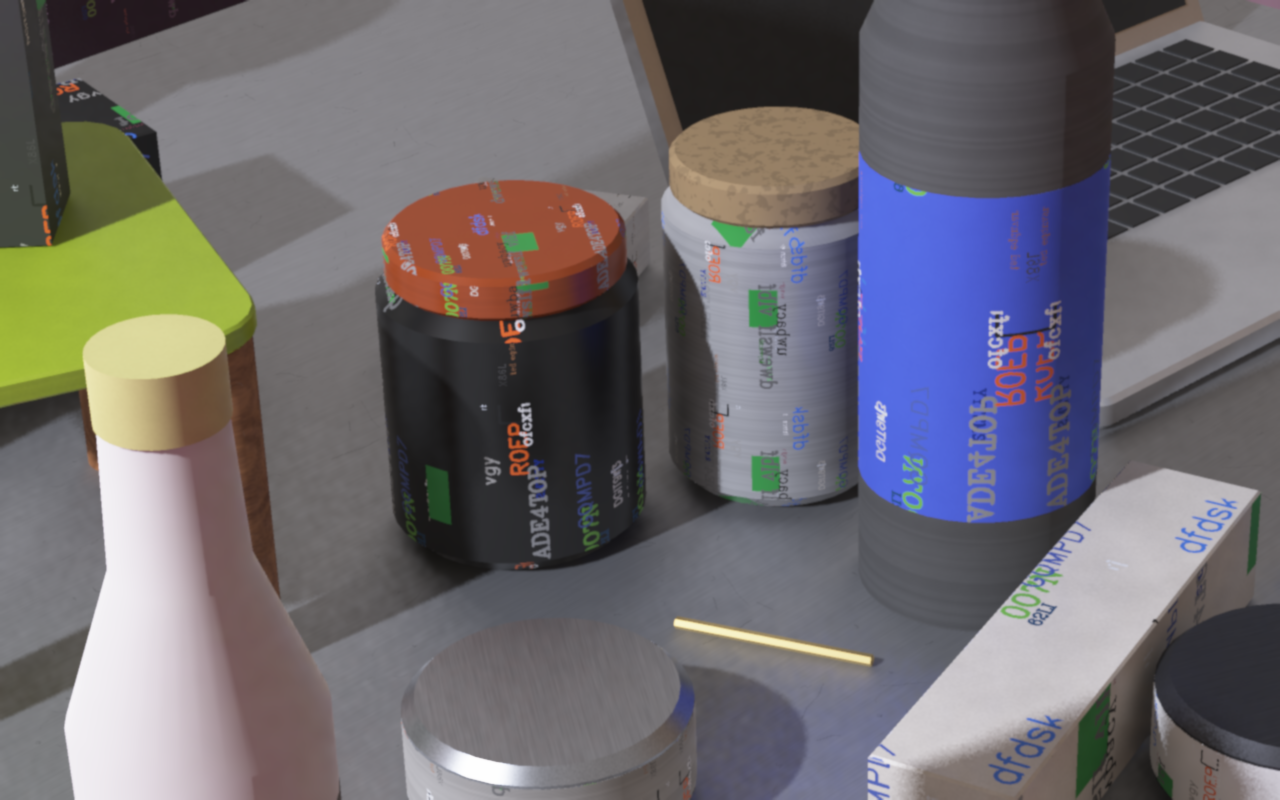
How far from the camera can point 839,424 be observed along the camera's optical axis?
1019mm

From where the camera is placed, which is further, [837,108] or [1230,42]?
[1230,42]

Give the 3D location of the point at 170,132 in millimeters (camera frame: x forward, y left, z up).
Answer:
(1339, 207, 118)

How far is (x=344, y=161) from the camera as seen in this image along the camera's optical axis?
130.5 cm

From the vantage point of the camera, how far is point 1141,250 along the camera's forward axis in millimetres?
1174

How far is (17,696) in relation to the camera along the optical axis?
3.107 feet

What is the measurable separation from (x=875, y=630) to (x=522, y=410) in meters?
0.132

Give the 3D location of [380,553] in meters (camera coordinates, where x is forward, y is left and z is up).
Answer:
(1.016, 0.087, -0.051)

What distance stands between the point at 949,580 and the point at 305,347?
307 mm

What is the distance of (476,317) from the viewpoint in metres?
0.958

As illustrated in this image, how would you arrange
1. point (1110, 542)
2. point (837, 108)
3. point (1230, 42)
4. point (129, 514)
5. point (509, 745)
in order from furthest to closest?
point (1230, 42), point (837, 108), point (1110, 542), point (509, 745), point (129, 514)

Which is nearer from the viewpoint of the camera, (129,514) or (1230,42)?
(129,514)

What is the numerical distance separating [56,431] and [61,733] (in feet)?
0.644

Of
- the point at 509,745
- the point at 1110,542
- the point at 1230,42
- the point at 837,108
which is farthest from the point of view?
the point at 1230,42

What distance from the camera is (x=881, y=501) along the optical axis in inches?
37.77

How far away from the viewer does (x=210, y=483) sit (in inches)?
25.53

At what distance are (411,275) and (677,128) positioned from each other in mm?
262

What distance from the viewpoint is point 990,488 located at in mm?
937

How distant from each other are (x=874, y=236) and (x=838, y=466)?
5.05 inches

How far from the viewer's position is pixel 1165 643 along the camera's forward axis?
0.902 m

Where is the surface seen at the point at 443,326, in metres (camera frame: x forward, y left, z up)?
(0.963, 0.062, 0.023)

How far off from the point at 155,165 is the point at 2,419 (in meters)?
0.120
